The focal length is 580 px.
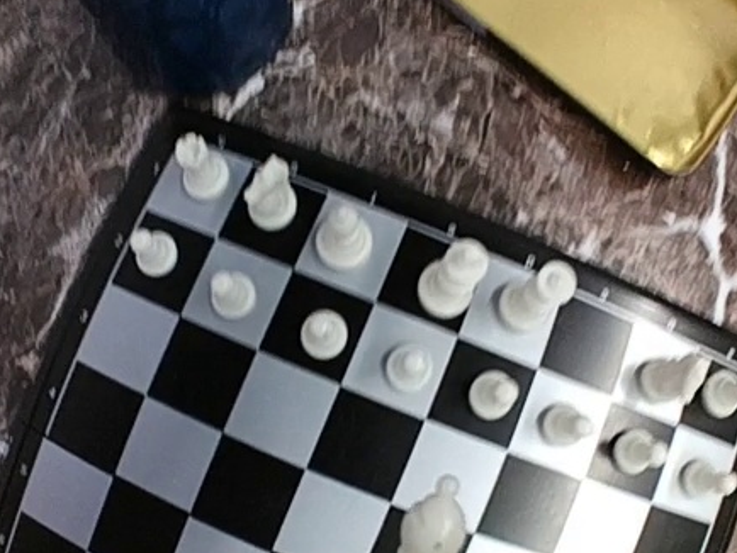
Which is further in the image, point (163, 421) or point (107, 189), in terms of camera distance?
point (107, 189)

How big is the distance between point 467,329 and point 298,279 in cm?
6.3

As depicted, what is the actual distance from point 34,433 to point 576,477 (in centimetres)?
20.3

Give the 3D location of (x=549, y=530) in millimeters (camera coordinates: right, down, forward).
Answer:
(65, 90, 188)

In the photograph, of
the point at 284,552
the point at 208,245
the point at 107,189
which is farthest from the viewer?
the point at 107,189

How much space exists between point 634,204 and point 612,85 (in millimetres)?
59

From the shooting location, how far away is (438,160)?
0.238 m

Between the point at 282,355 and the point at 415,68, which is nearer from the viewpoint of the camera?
the point at 282,355

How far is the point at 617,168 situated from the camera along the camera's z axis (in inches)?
9.46

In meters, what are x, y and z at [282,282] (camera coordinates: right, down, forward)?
(-0.031, 0.002, 0.207)

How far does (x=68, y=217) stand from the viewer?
22.8cm

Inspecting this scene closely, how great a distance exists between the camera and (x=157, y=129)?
0.732 feet

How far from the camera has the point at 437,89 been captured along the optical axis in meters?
0.246

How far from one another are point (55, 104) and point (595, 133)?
250 millimetres

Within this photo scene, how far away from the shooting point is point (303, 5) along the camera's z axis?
0.256 meters

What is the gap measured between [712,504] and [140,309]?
0.768ft

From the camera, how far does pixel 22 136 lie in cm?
23.7

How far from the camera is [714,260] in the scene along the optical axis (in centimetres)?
23.2

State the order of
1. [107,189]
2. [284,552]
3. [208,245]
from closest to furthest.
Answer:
1. [284,552]
2. [208,245]
3. [107,189]

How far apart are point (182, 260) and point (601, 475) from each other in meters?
0.174

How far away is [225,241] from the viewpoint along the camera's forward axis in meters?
0.210

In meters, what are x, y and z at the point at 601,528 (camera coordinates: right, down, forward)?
(0.086, 0.092, 0.189)

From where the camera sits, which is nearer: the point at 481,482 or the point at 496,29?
the point at 481,482
